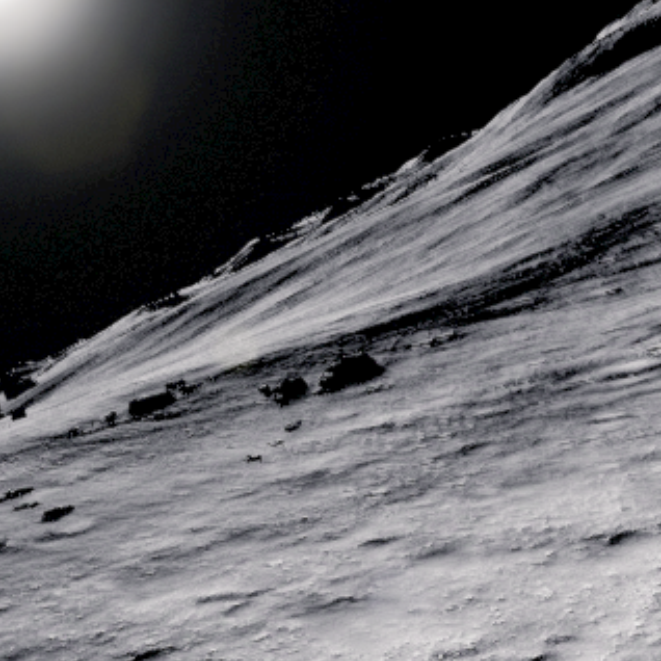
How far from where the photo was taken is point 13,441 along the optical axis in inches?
1076

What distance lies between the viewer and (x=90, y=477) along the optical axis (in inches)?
728

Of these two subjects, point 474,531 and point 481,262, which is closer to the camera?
point 474,531

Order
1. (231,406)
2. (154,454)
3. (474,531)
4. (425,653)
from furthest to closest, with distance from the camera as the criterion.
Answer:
1. (231,406)
2. (154,454)
3. (474,531)
4. (425,653)

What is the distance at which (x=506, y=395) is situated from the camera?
700 inches

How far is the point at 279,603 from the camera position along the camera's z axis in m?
8.07

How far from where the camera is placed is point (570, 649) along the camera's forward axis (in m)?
5.73

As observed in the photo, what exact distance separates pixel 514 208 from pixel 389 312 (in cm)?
2847

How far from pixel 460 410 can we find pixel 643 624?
11.5m

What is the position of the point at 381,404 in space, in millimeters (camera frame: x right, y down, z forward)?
(1537, 2341, 20263)

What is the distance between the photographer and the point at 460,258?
155ft

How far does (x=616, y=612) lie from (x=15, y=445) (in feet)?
84.4

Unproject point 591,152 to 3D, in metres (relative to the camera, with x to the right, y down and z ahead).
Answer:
(25.34, -16.54, 70.45)

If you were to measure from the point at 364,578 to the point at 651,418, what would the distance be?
732 cm

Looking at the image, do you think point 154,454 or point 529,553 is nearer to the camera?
point 529,553

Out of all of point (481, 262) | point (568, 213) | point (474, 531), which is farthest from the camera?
point (568, 213)

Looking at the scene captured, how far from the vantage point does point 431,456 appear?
1381cm

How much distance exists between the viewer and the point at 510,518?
938 cm

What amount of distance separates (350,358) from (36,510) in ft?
43.8

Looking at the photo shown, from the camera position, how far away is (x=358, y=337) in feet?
105

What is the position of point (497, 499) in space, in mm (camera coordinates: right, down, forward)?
(2646, 2710, 10312)

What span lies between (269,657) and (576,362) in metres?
14.8

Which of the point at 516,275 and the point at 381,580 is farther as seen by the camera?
the point at 516,275
